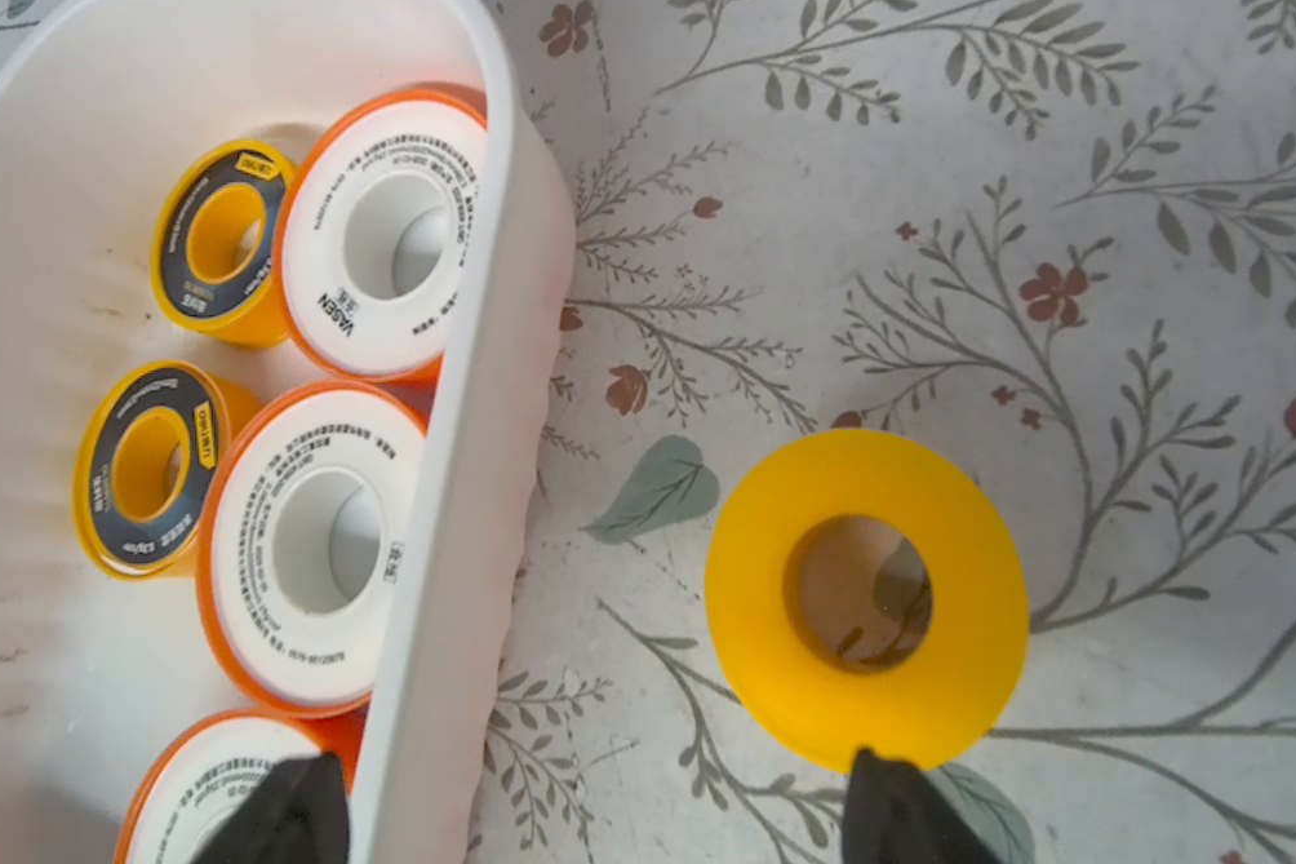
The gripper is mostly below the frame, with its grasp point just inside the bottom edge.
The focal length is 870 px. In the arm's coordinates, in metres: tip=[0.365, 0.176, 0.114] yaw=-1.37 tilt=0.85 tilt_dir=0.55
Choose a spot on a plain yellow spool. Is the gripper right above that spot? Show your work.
Plain yellow spool: pixel (915, 710)
Spot straight below the gripper: (771, 728)
Gap right in the picture ≈ 0.031 m
Gap up in the picture ≈ 0.006 m
Picture right, in the arm's axes = (cos(yaw), sin(yaw)) = (cos(-1.37), sin(-1.37)) = (0.199, -0.980)
Picture up, in the arm's axes = (-sin(yaw), cos(yaw)) = (0.980, 0.199)
Move = gap right × picture right + gap up × picture up = 0.031 × (0.199, -0.980) + 0.006 × (0.980, 0.199) = (0.012, -0.029) m
New position = tip + move = (0.365, 0.176) + (0.012, -0.029) = (0.377, 0.147) m
Length of the move = √(0.012² + (-0.029)²) = 0.031 m
Lined up (within 0.02 m)? 0.031 ≥ 0.02, so no
